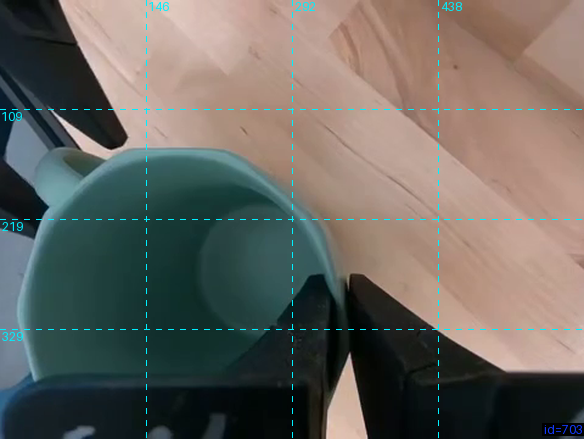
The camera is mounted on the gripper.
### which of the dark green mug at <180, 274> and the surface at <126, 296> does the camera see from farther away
dark green mug at <180, 274>

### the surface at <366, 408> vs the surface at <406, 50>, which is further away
surface at <406, 50>

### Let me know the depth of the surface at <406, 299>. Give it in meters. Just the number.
0.179

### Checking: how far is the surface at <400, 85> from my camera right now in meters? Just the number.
0.185

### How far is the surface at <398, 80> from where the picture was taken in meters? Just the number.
0.186

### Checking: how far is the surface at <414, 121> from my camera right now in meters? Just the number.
0.182

